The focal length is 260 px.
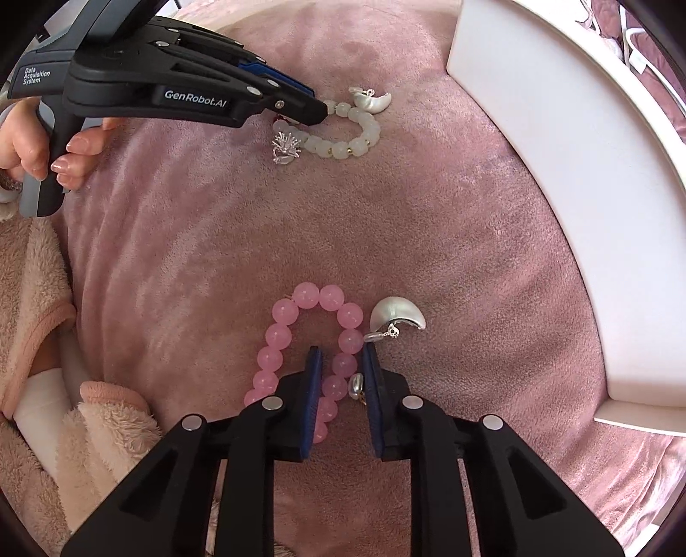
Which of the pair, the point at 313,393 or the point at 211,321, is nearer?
the point at 313,393

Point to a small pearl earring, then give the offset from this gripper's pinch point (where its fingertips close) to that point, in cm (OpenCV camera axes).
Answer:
[356,386], offset (0.5, 0.6, -2.3)

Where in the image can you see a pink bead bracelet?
(309, 339)

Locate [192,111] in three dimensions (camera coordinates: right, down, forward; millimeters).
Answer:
(-54, -62, 68)

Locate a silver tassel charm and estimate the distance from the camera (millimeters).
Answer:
(285,146), 140 millimeters

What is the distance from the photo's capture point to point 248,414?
6.4cm

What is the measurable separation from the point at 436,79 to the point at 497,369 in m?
0.200

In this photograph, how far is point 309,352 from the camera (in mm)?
106

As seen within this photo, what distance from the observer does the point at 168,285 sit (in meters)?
0.126

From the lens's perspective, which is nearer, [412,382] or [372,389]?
[372,389]

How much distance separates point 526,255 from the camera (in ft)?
0.387

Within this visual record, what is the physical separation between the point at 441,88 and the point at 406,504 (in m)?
0.258

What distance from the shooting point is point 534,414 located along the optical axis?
95mm

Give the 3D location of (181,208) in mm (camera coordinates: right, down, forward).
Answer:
(-98, -47, 134)

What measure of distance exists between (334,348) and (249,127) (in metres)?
0.147

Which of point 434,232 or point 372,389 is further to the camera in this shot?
point 434,232

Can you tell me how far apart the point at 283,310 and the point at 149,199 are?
122mm

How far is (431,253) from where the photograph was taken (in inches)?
4.82

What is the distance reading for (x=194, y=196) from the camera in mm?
135

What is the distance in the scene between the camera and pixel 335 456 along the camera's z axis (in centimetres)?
10.2
